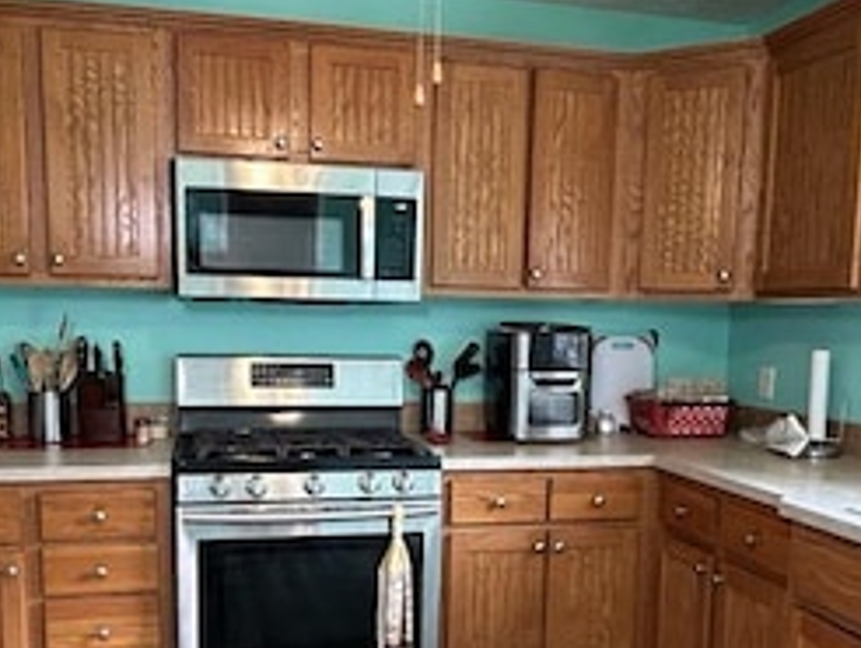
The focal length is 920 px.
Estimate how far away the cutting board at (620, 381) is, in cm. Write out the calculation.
Endpoints: (622, 334), (617, 431)
True size ~ 37.9 cm
Size in the image = sqrt((622 - 617)**2 + (431 - 334)**2) = 97 px
Distance from the camera = focal length * true size / size in the image = 920 * 37.9 / 97 = 359.5 cm
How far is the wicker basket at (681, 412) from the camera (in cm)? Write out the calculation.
Endpoints: (629, 414), (731, 418)
True size ~ 38.1 cm
Size in the image = sqrt((731 - 629)**2 + (418 - 414)**2) = 102 px
Distance from the camera = focal length * true size / size in the image = 920 * 38.1 / 102 = 343.6 cm
